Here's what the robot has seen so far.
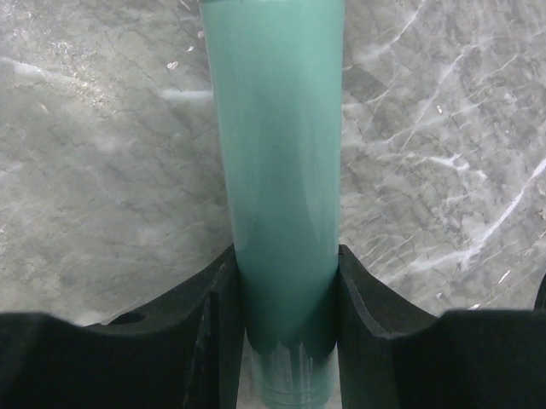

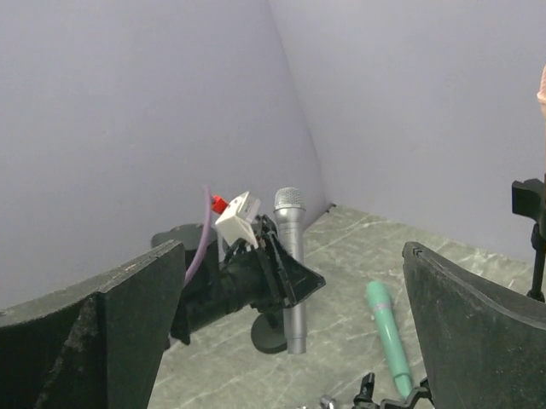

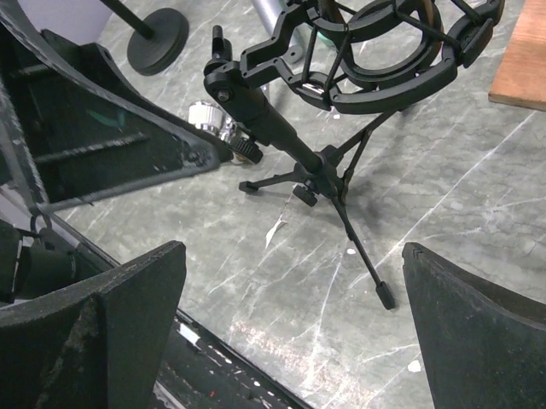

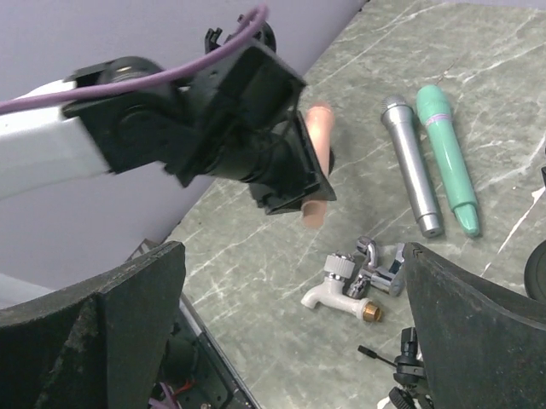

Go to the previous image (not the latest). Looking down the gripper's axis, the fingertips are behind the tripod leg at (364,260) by 8.5 centimeters.
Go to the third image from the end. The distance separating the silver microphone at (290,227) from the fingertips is 38.4 centimeters.
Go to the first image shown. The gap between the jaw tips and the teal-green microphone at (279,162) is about 6.1 centimeters.
